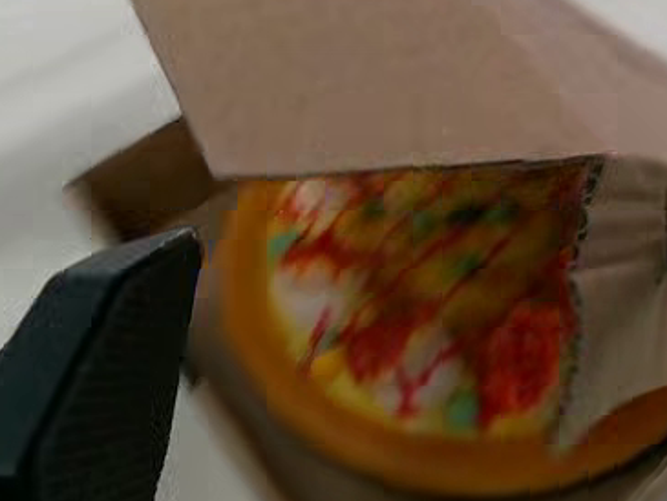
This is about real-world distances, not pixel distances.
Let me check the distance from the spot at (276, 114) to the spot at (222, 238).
20 centimetres
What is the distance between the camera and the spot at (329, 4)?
10 centimetres
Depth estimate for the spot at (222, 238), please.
28 centimetres
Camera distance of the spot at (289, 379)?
22 centimetres
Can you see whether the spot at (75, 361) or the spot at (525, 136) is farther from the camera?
The spot at (525, 136)
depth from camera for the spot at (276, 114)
8 centimetres
